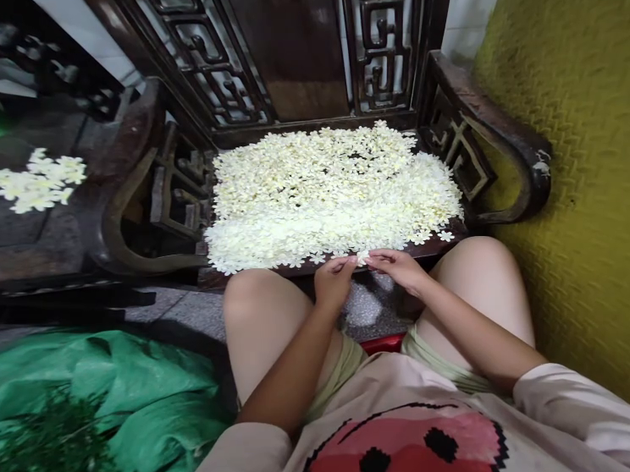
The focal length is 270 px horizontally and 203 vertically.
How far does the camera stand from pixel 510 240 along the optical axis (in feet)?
1.499

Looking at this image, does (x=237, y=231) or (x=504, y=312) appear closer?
(x=504, y=312)

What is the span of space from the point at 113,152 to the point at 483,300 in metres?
0.658

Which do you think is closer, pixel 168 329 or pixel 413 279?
pixel 413 279

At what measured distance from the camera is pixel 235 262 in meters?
0.591

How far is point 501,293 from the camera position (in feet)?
1.173

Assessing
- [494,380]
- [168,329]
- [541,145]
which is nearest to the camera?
[494,380]

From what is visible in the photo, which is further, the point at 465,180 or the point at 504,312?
the point at 465,180

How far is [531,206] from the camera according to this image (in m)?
0.329

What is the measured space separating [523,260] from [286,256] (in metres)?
0.459

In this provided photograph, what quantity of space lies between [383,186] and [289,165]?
24.2cm

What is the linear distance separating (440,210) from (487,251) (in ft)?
0.615

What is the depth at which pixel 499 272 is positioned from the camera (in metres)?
0.367

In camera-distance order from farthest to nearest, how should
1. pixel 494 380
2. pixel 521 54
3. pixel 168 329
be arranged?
pixel 168 329 → pixel 521 54 → pixel 494 380

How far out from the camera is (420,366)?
0.342 metres

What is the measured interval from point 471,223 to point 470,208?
0.149ft

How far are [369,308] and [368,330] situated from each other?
85 millimetres

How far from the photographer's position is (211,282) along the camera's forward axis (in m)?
0.599

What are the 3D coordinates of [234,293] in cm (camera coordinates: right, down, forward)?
(-11.8, 11.5, 43.7)

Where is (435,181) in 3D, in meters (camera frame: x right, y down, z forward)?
(0.258, -0.156, 0.539)

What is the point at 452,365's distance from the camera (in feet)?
1.128

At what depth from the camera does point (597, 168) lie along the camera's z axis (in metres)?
0.247

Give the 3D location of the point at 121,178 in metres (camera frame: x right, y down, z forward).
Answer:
(-0.262, -0.106, 0.437)
